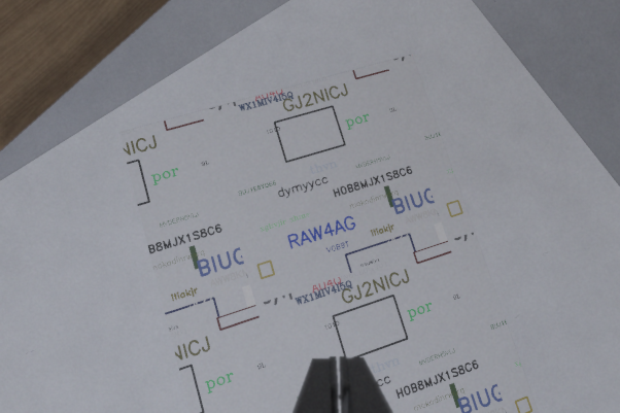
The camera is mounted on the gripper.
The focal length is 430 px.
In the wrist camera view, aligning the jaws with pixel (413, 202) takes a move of 5.8 cm right and 2.9 cm up.
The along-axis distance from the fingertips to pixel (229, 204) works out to 17.0 cm.
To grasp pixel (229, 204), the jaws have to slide left.
